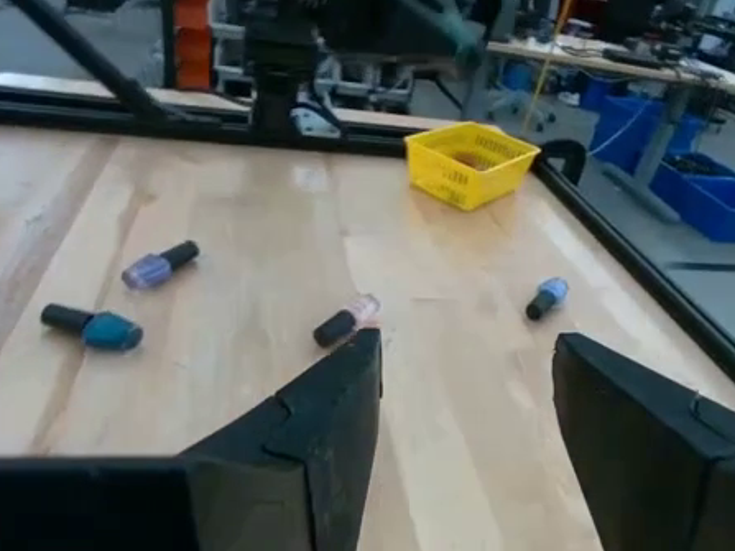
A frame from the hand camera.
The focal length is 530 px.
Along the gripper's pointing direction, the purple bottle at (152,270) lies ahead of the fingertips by 0.272 m.
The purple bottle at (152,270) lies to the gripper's left.
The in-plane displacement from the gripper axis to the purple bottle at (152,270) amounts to 0.205 m left and 0.090 m down.
